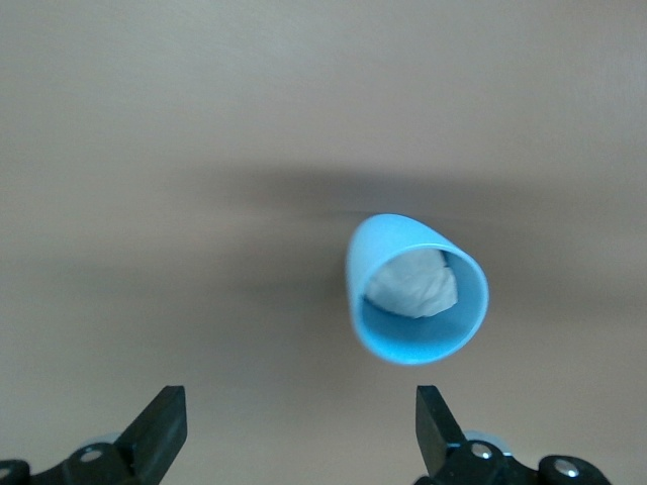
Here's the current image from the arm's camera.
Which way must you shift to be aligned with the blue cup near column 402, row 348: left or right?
The answer is right.
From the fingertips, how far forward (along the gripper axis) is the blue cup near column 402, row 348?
I'd say 3 inches.
